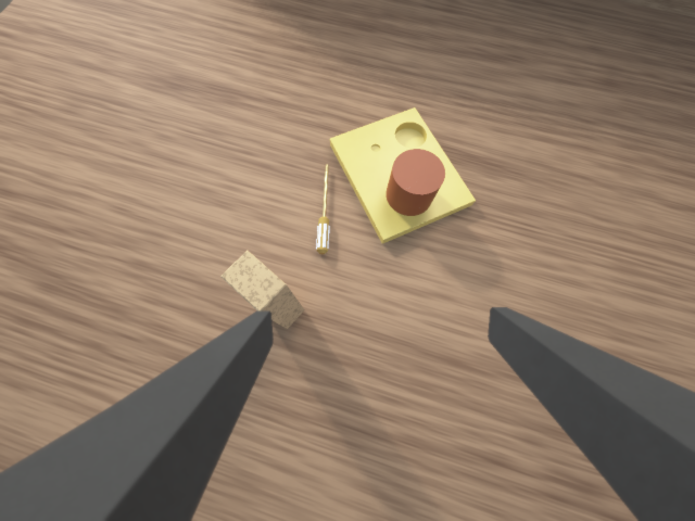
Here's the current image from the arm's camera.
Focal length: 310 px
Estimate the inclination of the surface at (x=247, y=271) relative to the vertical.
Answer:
Roughly 90 degrees.
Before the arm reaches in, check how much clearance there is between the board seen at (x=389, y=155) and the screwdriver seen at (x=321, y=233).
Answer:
Roughly 1.4 centimetres.
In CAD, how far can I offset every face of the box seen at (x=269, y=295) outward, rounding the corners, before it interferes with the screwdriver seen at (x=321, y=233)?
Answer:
Roughly 5.2 centimetres.
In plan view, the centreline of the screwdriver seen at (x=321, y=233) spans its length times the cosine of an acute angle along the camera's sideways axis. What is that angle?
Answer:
Roughly 88 degrees.
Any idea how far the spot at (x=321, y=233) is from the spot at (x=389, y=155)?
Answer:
Roughly 12.2 centimetres.
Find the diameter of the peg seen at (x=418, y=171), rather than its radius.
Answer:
Roughly 5.1 centimetres.
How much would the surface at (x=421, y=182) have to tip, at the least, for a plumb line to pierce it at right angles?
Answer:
Roughly 0 degrees.
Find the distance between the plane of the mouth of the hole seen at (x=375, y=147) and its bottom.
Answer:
Roughly 0.3 centimetres.
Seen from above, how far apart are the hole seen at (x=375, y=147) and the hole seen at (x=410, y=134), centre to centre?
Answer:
Roughly 4.6 centimetres.
